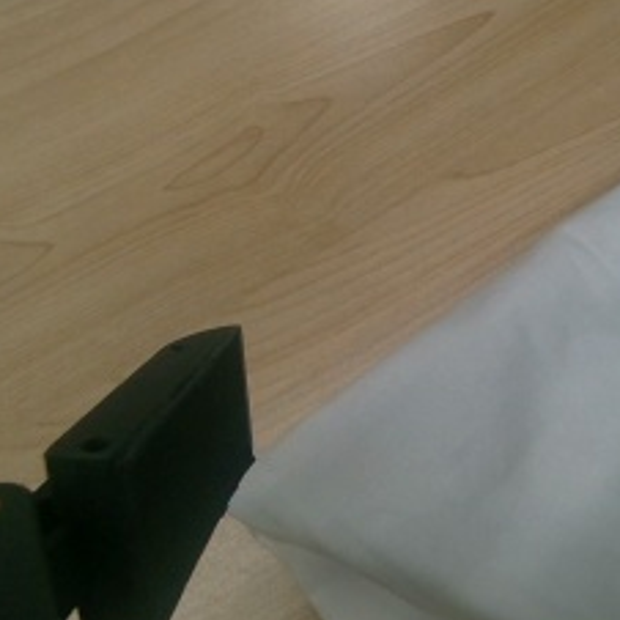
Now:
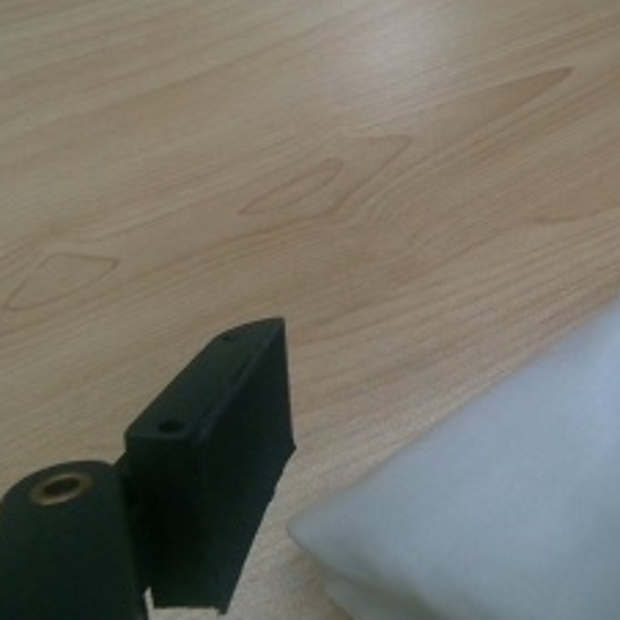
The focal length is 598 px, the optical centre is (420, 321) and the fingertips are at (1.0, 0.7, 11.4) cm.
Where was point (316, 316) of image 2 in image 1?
[243, 286]
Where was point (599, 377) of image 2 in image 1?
[492, 335]
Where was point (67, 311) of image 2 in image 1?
[7, 297]
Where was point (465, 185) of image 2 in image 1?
[384, 144]
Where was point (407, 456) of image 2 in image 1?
[323, 414]
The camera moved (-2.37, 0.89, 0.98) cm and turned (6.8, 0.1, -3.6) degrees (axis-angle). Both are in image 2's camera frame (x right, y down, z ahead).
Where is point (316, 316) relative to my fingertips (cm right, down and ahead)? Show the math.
Match in image 1: (243, 286)
Lens distortion: small
Without the rotation = (243, 286) rotated by (-6.8, -0.1, 3.6) degrees = (242, 346)
Shift in x = 242 - 316 = -74 px
Pixels from centre = 242 - 420 = -178 px
Depth = (focal length · move right - pixels from centre · move ahead) / shift = (598 · (-2.37) - (-178) · 0.98) / (-74) = (-1417.26 - (-174.44)) / (-74) = -1242.82 / (-74) = 16.8 cm
Right of the camera = (x - centre x) · depth / focal length = (316 - 420) · 16.8 / 598 = -2.9 cm
Down from the camera = (y - centre y) · depth / focal length = (316 - 321) · 16.8 / 598 = -0.1 cm
From the fingertips = (right, down, depth) - fingertips = (-2.9, -0.1, 16.8) - (1.0, 0.7, 11.4) = (-3.9, -0.8, 5.4) cm
Between the fingers? no
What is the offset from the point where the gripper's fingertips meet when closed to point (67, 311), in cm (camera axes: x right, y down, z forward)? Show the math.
Match in image 1: (7, 297)
Lens distortion: small
Without the rotation = (7, 297) rotated by (-6.8, -0.1, 3.6) degrees = (6, 342)
Shift in x = 6 - 67 = -61 px
Pixels from centre = 6 - 420 = -414 px
Depth = (focal length · move right - pixels from centre · move ahead) / shift = (598 · (-2.37) - (-414) · 0.98) / (-61) = (-1417.26 - (-405.72)) / (-61) = -1011.54 / (-61) = 16.6 cm
Right of the camera = (x - centre x) · depth / focal length = (67 - 420) · 16.6 / 598 = -9.8 cm
Down from the camera = (y - centre y) · depth / focal length = (311 - 321) · 16.6 / 598 = -0.3 cm
From the fingertips = (right, down, depth) - fingertips = (-9.8, -0.3, 16.6) - (1.0, 0.7, 11.4) = (-10.8, -1.0, 5.2) cm
Between the fingers? no
